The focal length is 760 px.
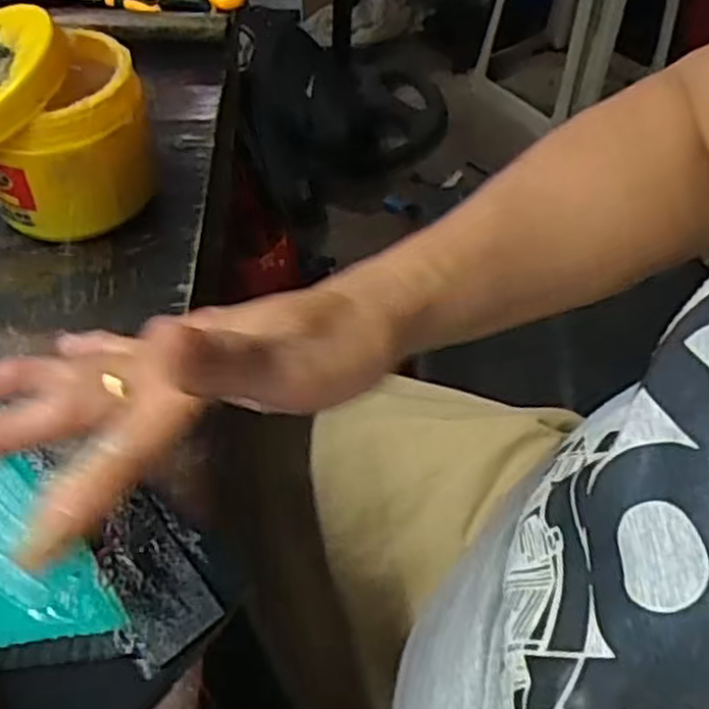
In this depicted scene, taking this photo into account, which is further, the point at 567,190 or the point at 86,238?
the point at 86,238

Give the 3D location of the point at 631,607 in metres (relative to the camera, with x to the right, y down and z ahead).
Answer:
(0.073, 0.067, 0.212)

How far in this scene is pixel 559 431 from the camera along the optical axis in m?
0.47

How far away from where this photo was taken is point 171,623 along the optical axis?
27.6 centimetres

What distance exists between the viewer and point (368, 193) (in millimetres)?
1535

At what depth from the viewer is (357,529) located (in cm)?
44.9

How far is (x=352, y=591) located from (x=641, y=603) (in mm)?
253

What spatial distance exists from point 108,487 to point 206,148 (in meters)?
0.30

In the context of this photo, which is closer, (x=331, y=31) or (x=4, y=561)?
(x=4, y=561)

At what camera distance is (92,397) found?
26.7 centimetres

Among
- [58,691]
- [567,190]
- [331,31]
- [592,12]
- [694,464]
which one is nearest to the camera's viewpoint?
[694,464]

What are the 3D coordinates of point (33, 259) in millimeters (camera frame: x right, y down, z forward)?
(-183, -54, 424)

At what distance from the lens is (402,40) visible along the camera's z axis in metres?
1.95

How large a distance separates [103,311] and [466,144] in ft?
4.54

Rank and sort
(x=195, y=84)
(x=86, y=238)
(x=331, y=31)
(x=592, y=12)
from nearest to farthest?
(x=86, y=238) → (x=195, y=84) → (x=592, y=12) → (x=331, y=31)

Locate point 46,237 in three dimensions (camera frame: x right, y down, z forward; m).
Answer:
(-0.174, -0.067, 0.422)

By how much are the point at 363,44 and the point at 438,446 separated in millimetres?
1671

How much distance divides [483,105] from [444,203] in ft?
1.12

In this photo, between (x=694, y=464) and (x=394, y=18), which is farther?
(x=394, y=18)

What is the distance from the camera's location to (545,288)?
1.073 ft

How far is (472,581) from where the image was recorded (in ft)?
1.15

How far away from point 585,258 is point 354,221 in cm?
121.9

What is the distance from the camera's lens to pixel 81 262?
42.4cm
